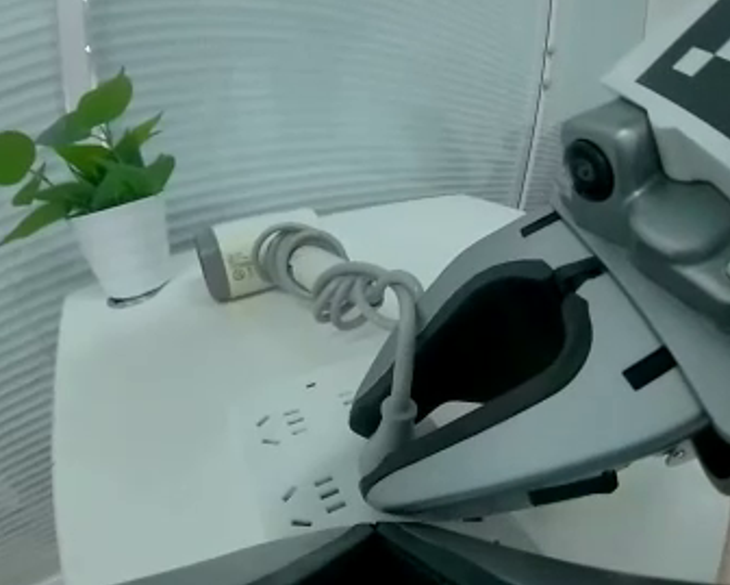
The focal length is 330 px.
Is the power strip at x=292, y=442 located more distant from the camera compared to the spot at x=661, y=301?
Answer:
Yep
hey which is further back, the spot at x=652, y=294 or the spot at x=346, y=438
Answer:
The spot at x=346, y=438 is further.
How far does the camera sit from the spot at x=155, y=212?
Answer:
It's about 31.9 centimetres away.
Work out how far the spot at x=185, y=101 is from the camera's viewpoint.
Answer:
Maybe 42.9 centimetres.
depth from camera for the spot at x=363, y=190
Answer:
It's 66.8 centimetres away.
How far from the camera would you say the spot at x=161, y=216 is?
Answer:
Approximately 33.4 centimetres.
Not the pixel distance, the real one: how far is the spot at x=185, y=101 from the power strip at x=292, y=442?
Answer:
51.0 centimetres
